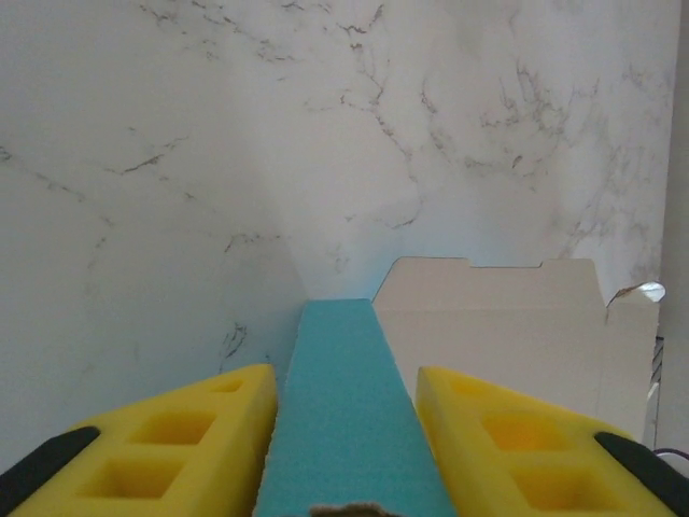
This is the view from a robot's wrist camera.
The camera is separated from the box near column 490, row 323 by 20 centimeters.
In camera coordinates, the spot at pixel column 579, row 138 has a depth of 35 centimeters.
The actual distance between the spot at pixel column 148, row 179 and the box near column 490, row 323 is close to 16 centimeters.
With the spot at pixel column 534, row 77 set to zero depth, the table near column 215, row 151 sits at -14 centimeters.
